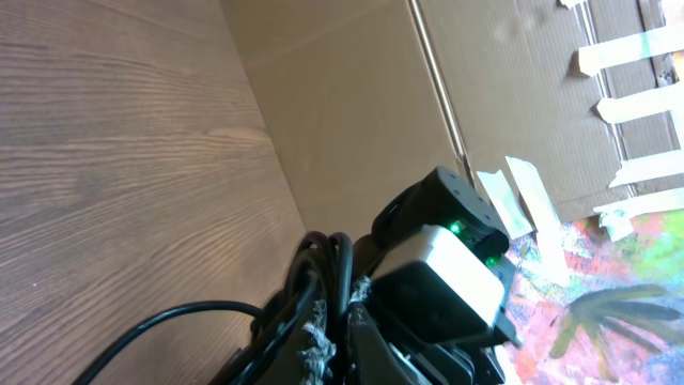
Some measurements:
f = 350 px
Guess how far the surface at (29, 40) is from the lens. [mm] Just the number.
401
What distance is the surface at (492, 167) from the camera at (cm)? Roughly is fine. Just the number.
78
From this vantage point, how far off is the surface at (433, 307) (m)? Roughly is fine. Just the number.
0.15
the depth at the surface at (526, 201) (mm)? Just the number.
778
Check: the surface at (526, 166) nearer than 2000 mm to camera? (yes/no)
Yes.
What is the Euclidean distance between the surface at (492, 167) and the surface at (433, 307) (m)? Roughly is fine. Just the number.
0.71
